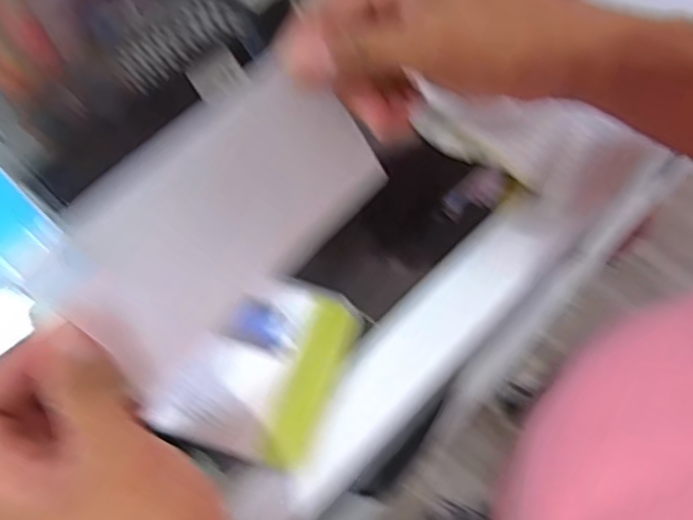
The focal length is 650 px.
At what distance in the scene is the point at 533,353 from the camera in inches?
53.94

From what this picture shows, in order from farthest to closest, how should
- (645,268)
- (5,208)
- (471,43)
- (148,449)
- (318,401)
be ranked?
(645,268) → (5,208) → (318,401) → (471,43) → (148,449)

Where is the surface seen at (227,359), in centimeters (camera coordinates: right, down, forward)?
(-6.0, 5.1, 33.9)

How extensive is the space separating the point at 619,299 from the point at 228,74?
3.875 feet

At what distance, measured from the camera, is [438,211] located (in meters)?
0.62

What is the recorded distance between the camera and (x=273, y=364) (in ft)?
1.11

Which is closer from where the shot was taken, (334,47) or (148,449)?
(148,449)

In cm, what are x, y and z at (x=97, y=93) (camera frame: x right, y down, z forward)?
(-16.1, -10.8, 43.3)

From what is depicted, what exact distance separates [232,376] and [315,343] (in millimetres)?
45

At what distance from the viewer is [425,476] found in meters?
1.32

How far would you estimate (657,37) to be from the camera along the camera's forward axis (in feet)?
0.93

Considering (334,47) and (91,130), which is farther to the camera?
(91,130)

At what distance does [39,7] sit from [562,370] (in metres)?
1.22

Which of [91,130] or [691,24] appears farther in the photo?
[91,130]

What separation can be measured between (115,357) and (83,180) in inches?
9.13

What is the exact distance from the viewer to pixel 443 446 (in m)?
1.34

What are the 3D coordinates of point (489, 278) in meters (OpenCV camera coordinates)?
(0.079, 0.010, 0.353)

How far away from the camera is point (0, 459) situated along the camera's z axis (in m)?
0.24

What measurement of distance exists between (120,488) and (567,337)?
127.9 cm

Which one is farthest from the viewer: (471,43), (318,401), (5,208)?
(5,208)

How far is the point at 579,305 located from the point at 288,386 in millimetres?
1190

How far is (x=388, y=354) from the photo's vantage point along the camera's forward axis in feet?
1.15

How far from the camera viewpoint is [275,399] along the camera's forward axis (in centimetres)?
33.3
